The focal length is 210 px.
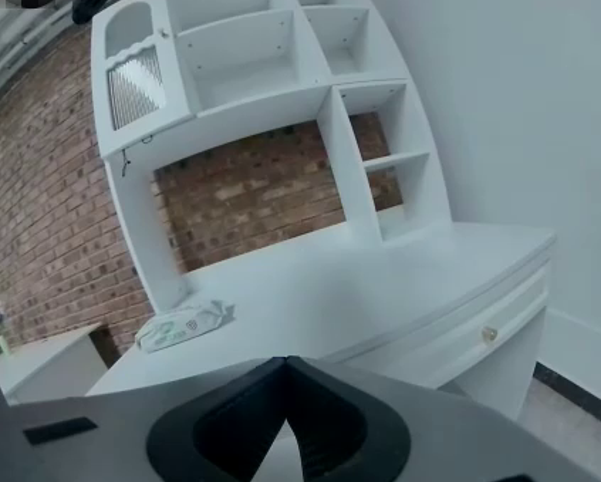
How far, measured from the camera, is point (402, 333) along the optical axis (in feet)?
0.82

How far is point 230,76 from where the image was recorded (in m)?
0.69

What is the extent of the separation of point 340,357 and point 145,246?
625mm

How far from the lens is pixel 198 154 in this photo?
0.77 metres

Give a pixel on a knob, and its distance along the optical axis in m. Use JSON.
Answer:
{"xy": [488, 334], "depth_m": 0.284}

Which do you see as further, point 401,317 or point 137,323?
point 137,323

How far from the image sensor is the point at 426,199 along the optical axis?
0.69 m

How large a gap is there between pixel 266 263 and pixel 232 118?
1.629 ft

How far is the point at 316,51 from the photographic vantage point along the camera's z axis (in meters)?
0.53

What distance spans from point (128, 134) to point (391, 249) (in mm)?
783

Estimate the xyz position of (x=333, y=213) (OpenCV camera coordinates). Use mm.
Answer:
(135, -111, 877)

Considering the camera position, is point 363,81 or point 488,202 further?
point 488,202

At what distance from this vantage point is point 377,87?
0.57 metres

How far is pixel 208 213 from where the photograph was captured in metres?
0.81

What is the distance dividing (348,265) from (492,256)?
1.052 ft

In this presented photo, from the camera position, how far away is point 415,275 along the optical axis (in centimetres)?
37.3

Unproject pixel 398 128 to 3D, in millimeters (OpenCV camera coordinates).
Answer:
(358, -411, 703)

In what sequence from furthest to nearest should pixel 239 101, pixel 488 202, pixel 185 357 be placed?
pixel 488 202
pixel 239 101
pixel 185 357
